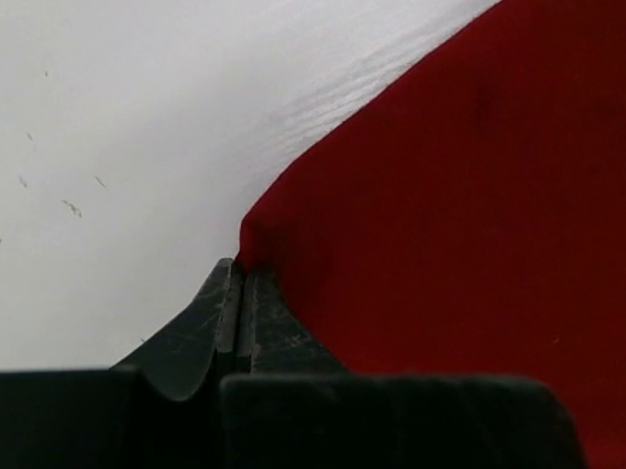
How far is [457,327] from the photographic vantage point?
178 millimetres

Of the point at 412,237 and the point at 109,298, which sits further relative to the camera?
the point at 109,298

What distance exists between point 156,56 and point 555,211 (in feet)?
0.443

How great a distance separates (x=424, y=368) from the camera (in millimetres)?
186

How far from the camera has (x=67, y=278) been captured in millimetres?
231

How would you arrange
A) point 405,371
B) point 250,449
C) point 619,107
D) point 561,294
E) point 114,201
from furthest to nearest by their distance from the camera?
point 114,201
point 405,371
point 561,294
point 619,107
point 250,449

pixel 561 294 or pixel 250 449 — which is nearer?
pixel 250 449

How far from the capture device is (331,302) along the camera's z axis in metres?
0.185

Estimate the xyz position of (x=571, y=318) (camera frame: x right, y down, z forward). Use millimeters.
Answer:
(74, 24, 167)

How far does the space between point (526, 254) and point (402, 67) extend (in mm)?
65

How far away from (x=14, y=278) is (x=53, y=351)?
3.7 cm

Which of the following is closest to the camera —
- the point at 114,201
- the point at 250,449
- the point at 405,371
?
the point at 250,449

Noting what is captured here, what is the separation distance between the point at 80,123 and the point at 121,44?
0.036m

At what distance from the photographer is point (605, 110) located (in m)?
0.146

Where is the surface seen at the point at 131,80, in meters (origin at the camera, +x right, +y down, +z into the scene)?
(-0.064, -0.055, 0.191)

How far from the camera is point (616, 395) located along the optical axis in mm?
169

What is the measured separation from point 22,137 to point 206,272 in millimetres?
95

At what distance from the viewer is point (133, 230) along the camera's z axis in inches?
8.34

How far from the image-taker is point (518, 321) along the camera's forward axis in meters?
0.172

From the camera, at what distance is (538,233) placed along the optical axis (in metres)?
0.162

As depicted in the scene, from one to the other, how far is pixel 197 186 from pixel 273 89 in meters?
0.046

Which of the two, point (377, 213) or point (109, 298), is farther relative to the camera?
point (109, 298)

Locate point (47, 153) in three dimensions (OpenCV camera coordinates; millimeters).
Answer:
(-106, -32, 214)
